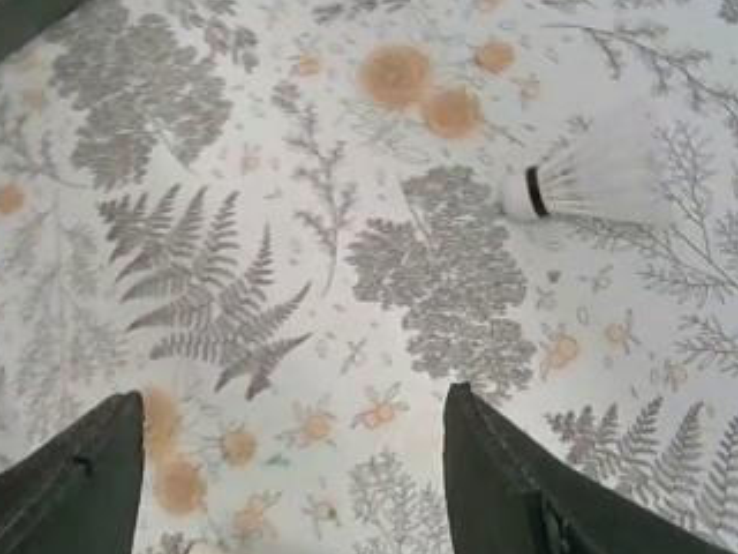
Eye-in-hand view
> How long would a straight line from the shuttlecock seen at (593, 176) to the spot at pixel (208, 520) be?
10.4 inches
> Is it more than 10 inches from the camera to the shuttlecock seen at (593, 176)? True or false?
true
> Can you measure the spot at pixel (667, 109) to the spot at pixel (386, 520)?
9.9 inches
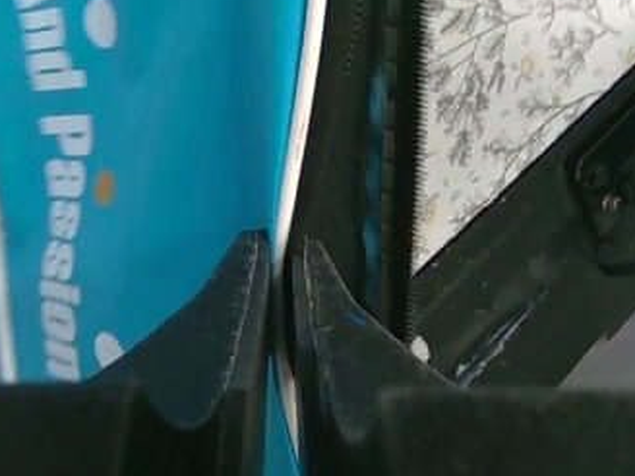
> How long would a straight line from the spot at pixel (362, 320) to the spot at pixel (397, 382) be?
0.8 inches
> Is it more than 18 inches from the camera to the spot at pixel (471, 33)? True or false?
false
> Can you measure the spot at pixel (556, 384) to the spot at pixel (217, 62)?
13.7 inches
